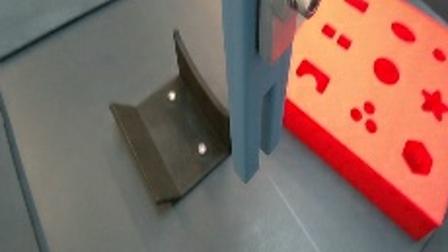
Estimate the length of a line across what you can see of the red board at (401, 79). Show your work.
Real span ≈ 23.8 cm
Edge pixels: (339, 172), (440, 23)
Span in pixels = √((440 − 339)² + (172 − 23)²) = 180 px
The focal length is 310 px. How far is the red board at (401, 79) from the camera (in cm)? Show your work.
Depth = focal length × real span / span in pixels = 310 × 23.8 / 180 = 41.0 cm
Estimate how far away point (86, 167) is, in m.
0.38
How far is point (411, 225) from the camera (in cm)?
35.0
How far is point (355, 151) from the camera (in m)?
0.35
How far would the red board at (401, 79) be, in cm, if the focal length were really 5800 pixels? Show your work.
Depth = focal length × real span / span in pixels = 5800 × 23.8 / 180 = 766.9 cm
